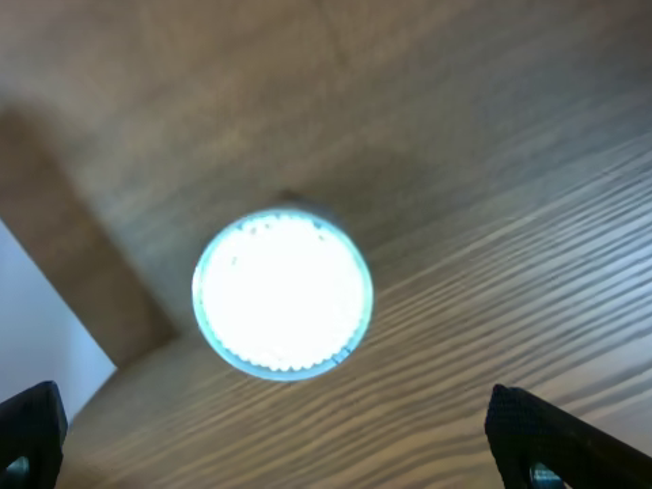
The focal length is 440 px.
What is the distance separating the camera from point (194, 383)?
294 millimetres

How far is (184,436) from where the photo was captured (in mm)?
303

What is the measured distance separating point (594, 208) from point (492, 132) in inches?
3.03

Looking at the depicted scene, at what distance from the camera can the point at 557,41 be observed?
254mm

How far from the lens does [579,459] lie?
72 mm

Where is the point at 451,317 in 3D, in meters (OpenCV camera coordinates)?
(0.079, 0.046, 0.288)

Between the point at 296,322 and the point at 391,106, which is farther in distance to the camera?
the point at 391,106

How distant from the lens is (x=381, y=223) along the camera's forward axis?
0.897 ft

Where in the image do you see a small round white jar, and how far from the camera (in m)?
(283, 292), 0.194 m

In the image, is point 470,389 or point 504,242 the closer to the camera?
point 504,242

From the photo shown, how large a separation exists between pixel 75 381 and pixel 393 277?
206 millimetres

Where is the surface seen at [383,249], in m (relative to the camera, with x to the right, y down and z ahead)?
(0.035, 0.003, 0.277)

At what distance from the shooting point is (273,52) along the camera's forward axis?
0.823 ft

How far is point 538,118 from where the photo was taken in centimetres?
26.3

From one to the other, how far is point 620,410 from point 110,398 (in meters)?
0.343

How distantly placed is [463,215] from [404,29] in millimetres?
113

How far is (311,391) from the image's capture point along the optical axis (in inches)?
11.68

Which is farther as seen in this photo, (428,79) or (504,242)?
(504,242)
